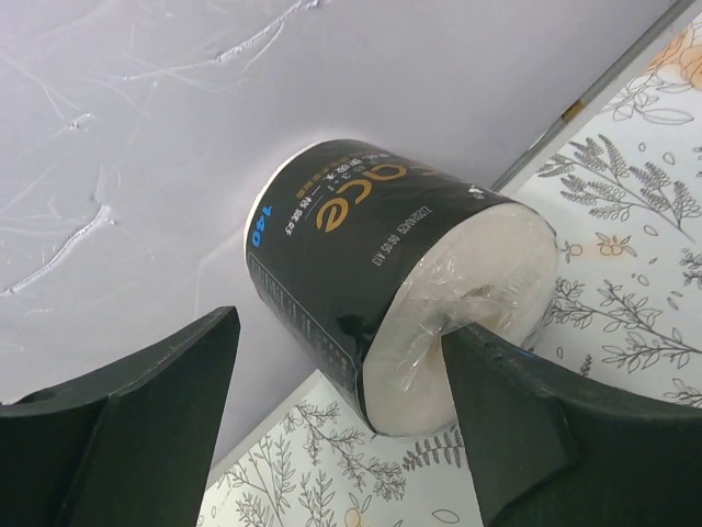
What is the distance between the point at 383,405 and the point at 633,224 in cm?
14.6

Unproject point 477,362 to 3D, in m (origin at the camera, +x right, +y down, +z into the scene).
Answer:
(0.035, 0.025, 0.111)

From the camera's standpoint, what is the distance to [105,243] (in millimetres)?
180

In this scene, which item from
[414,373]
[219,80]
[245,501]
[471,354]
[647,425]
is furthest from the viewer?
[245,501]

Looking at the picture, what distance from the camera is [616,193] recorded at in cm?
20.4

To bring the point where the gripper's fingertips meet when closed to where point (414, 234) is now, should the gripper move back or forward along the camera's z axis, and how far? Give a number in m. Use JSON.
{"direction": "back", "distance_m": 0.021}

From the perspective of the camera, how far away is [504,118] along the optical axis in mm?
242

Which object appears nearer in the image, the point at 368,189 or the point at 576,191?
the point at 368,189

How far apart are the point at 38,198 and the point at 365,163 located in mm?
123

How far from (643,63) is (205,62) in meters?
0.221

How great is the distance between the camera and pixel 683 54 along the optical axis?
0.211 metres

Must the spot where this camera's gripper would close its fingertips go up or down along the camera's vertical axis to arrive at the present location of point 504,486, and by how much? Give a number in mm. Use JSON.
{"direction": "down", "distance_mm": 30}

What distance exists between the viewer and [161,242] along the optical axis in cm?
19.2

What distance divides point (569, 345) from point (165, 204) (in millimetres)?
187

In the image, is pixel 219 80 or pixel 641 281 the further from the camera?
pixel 641 281

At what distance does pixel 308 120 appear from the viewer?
190 mm

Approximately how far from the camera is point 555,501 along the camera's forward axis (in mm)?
72

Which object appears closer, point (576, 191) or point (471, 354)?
point (471, 354)

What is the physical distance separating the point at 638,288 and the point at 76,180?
233 millimetres

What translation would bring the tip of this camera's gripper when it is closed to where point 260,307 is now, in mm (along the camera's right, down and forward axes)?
(-45, 5, 94)

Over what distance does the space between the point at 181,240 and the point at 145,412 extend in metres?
0.126

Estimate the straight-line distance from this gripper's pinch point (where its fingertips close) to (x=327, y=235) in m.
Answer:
0.030

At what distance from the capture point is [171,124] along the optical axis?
16.4 cm

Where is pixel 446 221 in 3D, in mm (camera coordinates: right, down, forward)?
(31, -14, 127)

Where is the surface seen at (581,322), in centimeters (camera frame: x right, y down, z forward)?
(10.7, 2.4, 19.1)

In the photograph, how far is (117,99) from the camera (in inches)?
5.91

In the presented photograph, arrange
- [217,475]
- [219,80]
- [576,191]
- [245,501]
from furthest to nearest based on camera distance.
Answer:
[217,475] > [245,501] > [576,191] > [219,80]
